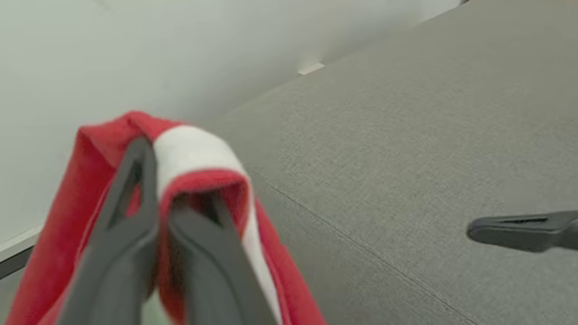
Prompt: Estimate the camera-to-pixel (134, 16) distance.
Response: About 70.0 cm from the camera.

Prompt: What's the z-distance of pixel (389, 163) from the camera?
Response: Approximately 61.2 cm.

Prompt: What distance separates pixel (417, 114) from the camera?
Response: Approximately 70.2 cm.

